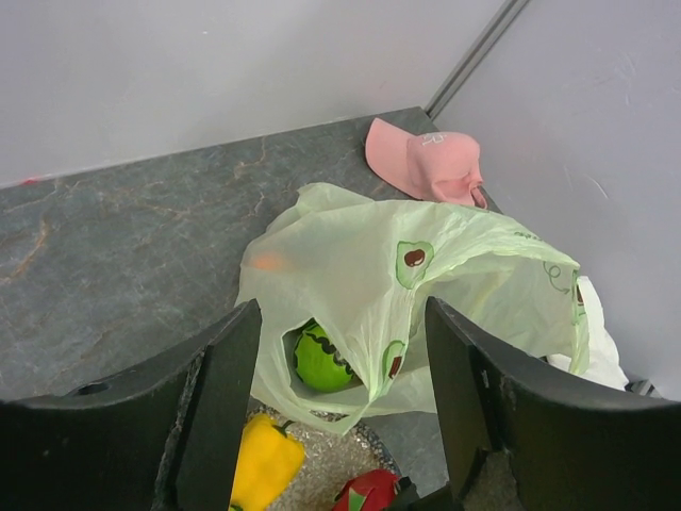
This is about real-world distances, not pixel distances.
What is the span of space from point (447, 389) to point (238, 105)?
1.923ft

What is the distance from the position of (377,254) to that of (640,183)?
59.2 cm

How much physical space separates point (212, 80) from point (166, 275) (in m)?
0.26

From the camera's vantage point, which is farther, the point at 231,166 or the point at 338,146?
the point at 338,146

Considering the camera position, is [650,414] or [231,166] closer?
[650,414]

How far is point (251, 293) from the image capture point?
0.50 m

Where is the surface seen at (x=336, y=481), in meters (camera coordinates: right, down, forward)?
(-0.011, 0.261, 0.482)

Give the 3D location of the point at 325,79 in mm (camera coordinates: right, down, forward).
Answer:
(-34, -286, 671)

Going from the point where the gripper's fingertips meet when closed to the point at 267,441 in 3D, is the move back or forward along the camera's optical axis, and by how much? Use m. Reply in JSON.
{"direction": "forward", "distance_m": 0.258}

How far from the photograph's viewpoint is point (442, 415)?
0.12 meters

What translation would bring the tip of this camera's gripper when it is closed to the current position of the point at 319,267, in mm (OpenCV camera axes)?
(-27, -7, 301)

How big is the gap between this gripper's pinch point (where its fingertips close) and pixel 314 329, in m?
0.36

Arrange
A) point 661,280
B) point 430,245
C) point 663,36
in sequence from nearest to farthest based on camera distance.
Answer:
point 430,245, point 663,36, point 661,280

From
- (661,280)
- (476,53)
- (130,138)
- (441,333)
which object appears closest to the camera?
(441,333)

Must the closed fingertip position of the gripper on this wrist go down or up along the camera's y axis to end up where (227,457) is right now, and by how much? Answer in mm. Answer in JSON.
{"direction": "down", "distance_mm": 34}

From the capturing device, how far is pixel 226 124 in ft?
2.06

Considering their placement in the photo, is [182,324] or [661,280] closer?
[182,324]

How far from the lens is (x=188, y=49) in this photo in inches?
18.92

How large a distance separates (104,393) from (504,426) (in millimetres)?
70

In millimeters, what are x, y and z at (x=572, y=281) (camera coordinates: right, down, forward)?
(237, 26, 432)

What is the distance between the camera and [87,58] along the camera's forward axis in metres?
0.42

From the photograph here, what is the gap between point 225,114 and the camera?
60.8cm

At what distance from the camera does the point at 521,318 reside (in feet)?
1.59

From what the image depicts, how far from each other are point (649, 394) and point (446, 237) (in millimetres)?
691

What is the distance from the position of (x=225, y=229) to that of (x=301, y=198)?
0.13 meters

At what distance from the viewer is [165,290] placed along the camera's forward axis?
1.682ft

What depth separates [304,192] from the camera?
0.55 metres
